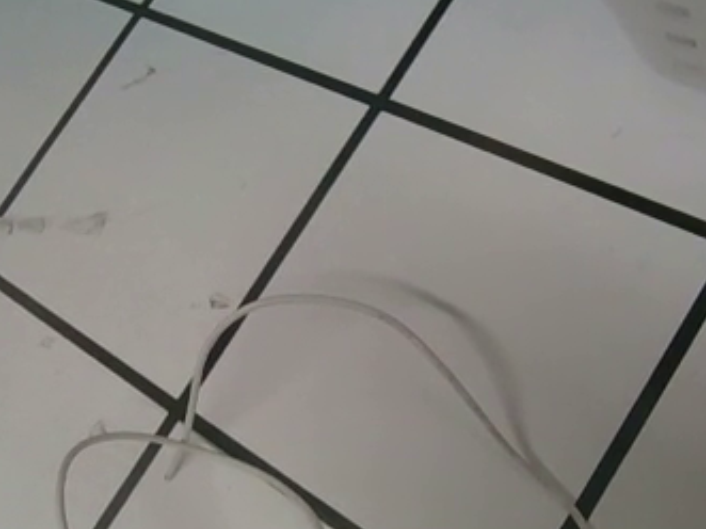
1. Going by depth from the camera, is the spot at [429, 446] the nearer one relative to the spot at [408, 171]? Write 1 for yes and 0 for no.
1
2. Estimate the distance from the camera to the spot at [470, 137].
Roughly 0.223 m.
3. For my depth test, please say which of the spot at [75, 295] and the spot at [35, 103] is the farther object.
The spot at [35, 103].
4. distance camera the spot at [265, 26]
Roughly 0.262 m.
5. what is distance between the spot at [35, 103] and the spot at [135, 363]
Roughly 0.109 m.
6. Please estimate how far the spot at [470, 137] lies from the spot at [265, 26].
Roughly 0.080 m.
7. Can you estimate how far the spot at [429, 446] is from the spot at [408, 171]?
Roughly 0.073 m.
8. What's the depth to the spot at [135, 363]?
Roughly 0.229 m.
